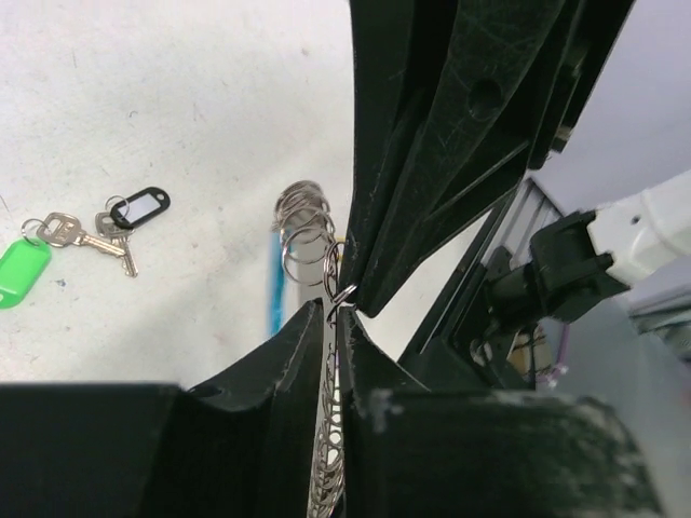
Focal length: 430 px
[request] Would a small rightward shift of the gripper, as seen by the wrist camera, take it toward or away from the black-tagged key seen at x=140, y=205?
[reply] Away from
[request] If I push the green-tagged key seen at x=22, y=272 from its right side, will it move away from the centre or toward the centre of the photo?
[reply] Away from the centre
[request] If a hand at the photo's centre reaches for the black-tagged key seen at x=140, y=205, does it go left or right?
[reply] Left
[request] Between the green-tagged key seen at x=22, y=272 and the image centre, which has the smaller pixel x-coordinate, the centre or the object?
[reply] The object
